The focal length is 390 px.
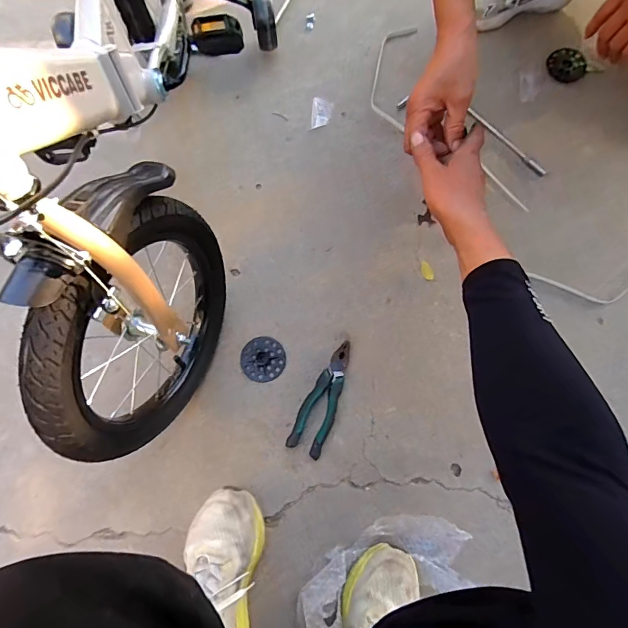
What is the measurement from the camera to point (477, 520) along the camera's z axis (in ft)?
1.95

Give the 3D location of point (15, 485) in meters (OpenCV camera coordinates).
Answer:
(-0.485, 0.279, 0.637)

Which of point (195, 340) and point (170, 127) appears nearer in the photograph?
point (195, 340)

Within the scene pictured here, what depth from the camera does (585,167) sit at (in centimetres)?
67.3

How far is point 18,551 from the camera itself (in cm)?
61.6

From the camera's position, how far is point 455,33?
41.8cm

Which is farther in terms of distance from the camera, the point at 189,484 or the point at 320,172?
the point at 320,172

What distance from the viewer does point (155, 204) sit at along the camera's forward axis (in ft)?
1.46

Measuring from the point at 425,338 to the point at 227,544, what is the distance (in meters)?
0.43

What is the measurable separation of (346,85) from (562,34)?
0.40 m

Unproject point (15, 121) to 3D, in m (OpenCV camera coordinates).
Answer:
(-0.231, -0.149, 0.302)

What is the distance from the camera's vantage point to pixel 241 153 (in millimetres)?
750

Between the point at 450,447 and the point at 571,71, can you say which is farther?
the point at 571,71

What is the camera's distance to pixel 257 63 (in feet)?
2.60

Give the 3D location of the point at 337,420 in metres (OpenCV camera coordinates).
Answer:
(0.038, 0.174, 0.641)

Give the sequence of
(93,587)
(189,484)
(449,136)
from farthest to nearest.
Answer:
(189,484) → (449,136) → (93,587)

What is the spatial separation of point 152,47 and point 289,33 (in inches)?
13.04

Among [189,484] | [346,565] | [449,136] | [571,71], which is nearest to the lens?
[449,136]

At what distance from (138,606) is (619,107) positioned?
100.7 cm

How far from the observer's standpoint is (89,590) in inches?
12.33

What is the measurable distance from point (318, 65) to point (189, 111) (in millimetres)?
270

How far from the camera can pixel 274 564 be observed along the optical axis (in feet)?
1.97

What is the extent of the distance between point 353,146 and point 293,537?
2.258ft
